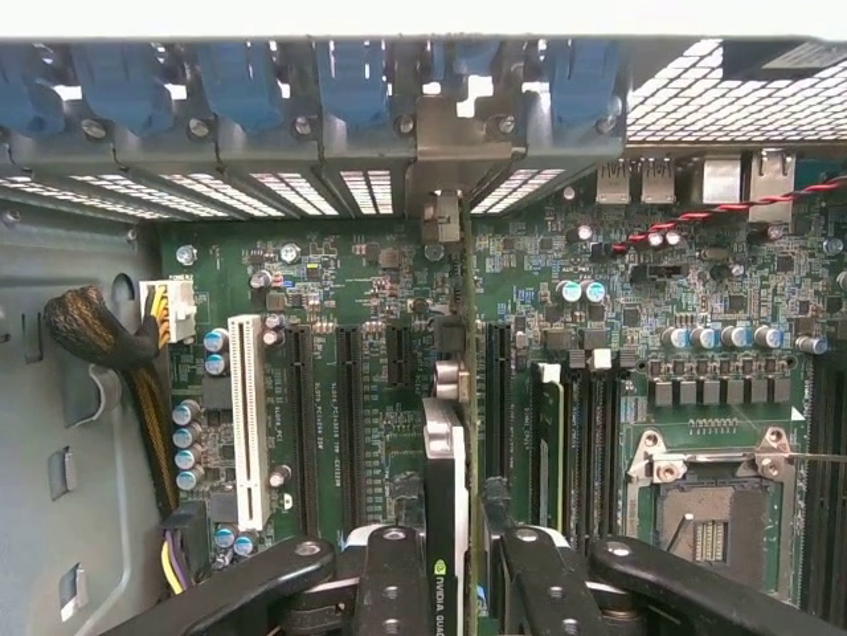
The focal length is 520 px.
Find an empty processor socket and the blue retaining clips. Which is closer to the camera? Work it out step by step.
Empty processor socket: pixel (710, 510), depth ≈ 22.6 cm
Blue retaining clips: pixel (357, 80), depth ≈ 9.0 cm
Comparison: 9.0 < 22.6
Closer to the camera: blue retaining clips
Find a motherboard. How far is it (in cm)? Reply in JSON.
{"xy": [661, 285], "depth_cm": 21.9}
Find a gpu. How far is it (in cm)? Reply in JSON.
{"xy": [446, 490], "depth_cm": 14.1}
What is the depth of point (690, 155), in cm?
18.9
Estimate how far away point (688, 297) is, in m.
0.220
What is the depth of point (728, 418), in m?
0.225
